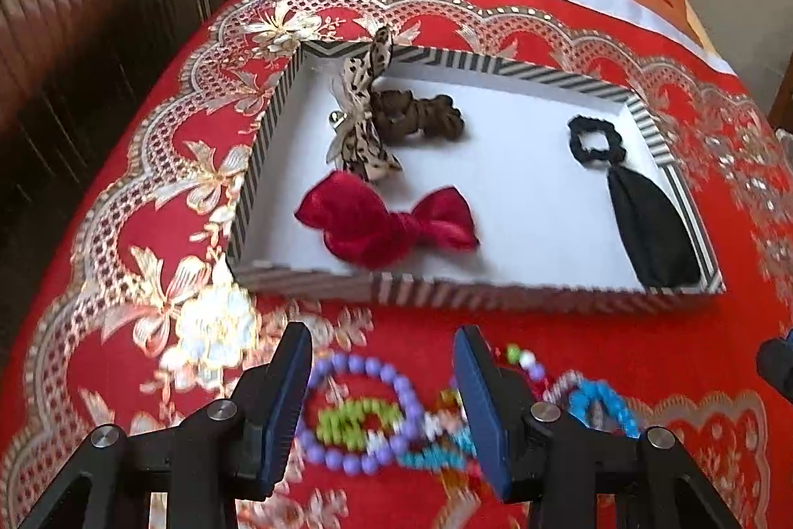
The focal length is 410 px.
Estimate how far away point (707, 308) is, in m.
0.240
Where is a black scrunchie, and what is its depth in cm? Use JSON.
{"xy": [580, 126], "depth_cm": 31.7}
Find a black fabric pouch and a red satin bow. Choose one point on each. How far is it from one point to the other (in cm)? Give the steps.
Black fabric pouch: pixel (653, 233), depth ≈ 23.6 cm
Red satin bow: pixel (361, 229), depth ≈ 22.9 cm
Offset across the image ≈ 20.1 cm
Depth offset = 23.6 − 22.9 = 0.7 cm
Straight-line distance = √(offset across the image² + depth offset²) = √(20.1² + 0.7²) = 20.1 cm
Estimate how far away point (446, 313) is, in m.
0.231
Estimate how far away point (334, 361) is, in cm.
20.6
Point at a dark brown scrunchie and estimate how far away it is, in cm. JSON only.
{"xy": [398, 114], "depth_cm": 29.9}
